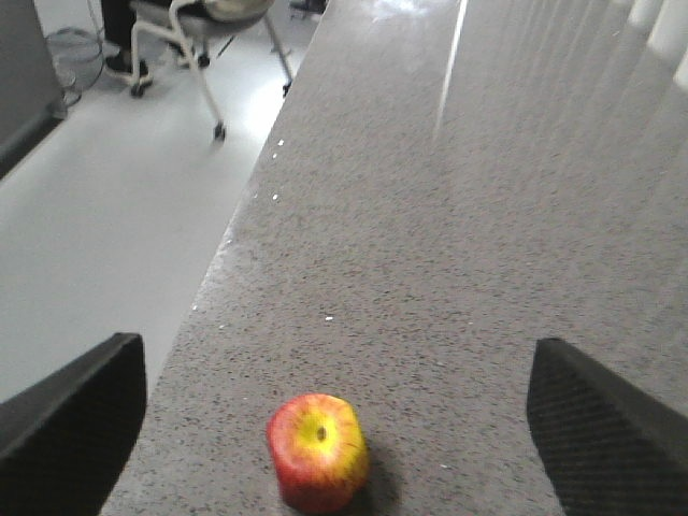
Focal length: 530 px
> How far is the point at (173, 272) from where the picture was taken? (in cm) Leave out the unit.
169.2
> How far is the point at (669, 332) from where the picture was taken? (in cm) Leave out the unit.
50.9
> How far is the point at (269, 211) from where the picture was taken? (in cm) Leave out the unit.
60.9
